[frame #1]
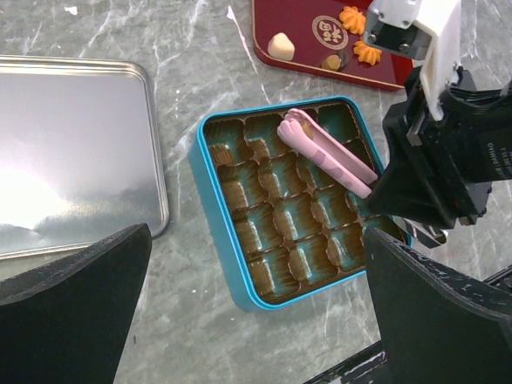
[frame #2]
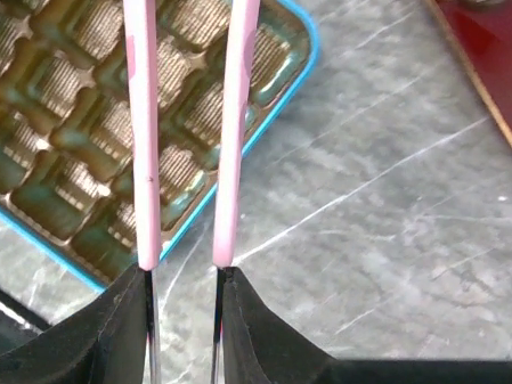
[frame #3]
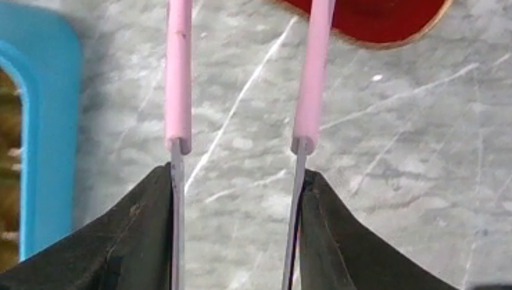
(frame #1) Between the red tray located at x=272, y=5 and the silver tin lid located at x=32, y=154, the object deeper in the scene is the red tray.
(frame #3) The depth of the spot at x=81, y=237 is 9.7 centimetres.
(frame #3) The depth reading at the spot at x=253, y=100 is 29.3 centimetres.
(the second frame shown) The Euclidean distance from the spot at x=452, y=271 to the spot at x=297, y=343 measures 26.7 centimetres.
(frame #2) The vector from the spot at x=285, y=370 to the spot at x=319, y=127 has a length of 24.8 centimetres.
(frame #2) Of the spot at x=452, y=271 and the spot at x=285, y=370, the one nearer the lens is the spot at x=285, y=370.
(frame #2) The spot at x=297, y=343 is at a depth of 8.6 centimetres.
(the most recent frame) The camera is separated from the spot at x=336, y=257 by 9.0 centimetres.
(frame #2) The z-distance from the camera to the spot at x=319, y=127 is 30.8 centimetres.
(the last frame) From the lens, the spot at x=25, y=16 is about 26.4 centimetres away.
